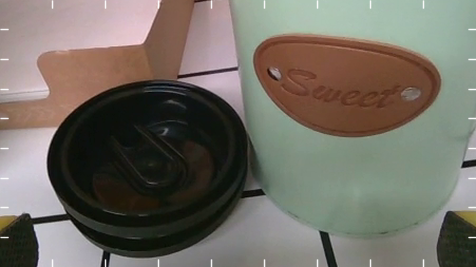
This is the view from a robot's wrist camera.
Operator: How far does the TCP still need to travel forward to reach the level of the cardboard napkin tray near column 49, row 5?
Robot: Close to 24.9 centimetres.
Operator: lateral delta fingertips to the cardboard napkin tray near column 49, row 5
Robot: Estimate: 14.2 centimetres left.
